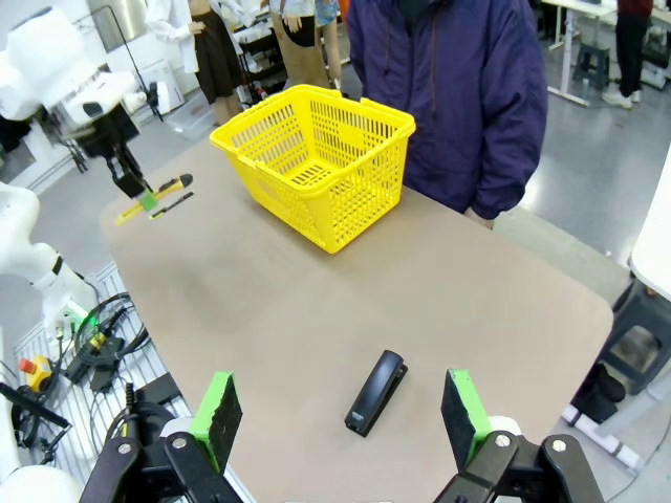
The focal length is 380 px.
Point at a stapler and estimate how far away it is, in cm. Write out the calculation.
Position in the image: (377, 391)
Endpoints: (353, 431), (398, 355)
Size in the image = √((398 − 353)² + (431 − 355)²) = 88 px
Real size ≈ 11.7 cm
Distance = focal length × real size / size in the image = 380 × 11.7 / 88 = 50.5 cm
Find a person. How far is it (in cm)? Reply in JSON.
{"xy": [451, 85], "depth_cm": 60.0}
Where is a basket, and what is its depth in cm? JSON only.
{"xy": [346, 200], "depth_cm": 61.8}
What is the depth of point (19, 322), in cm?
203.4
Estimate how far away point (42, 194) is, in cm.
340.9
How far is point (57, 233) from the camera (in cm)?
272.3
